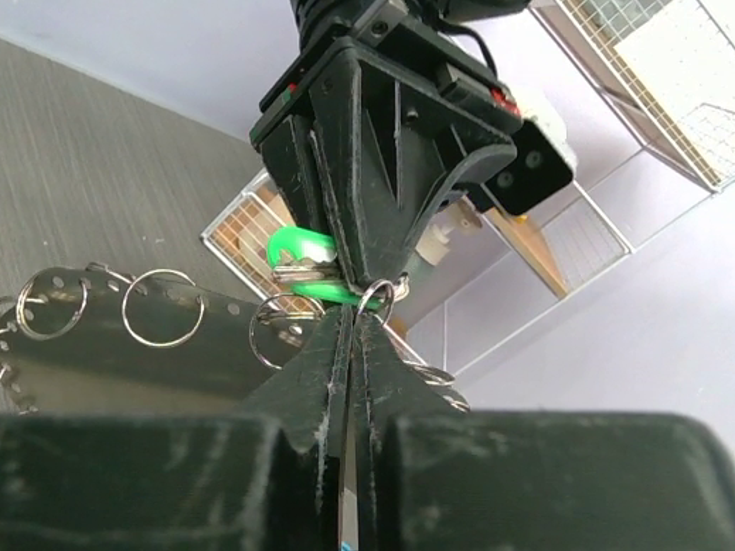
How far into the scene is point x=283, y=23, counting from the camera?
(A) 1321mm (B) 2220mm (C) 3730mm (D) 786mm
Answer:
D
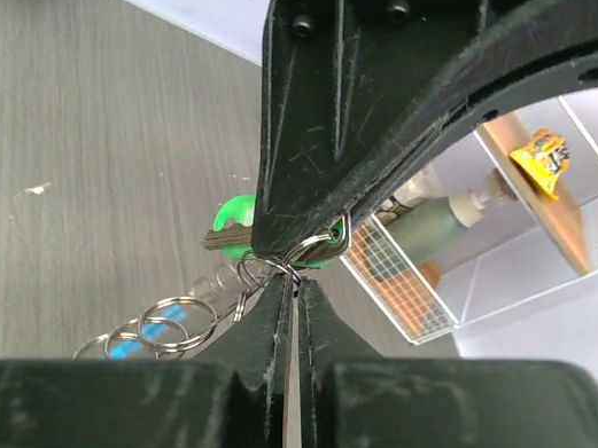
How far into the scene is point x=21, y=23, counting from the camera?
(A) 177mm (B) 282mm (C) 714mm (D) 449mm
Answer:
D
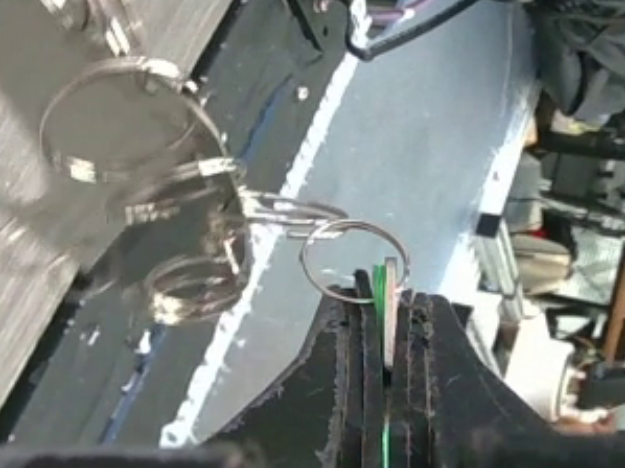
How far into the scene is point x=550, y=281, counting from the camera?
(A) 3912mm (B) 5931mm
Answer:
A
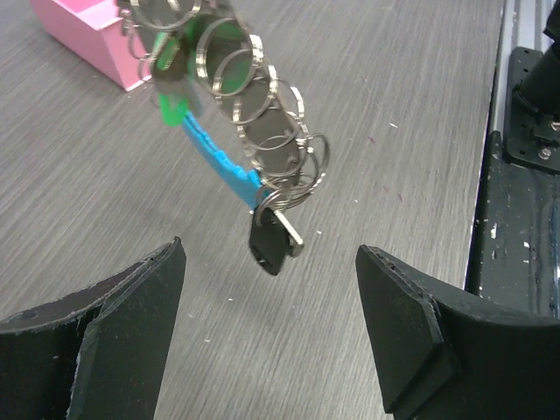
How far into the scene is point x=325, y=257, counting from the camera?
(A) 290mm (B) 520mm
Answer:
A
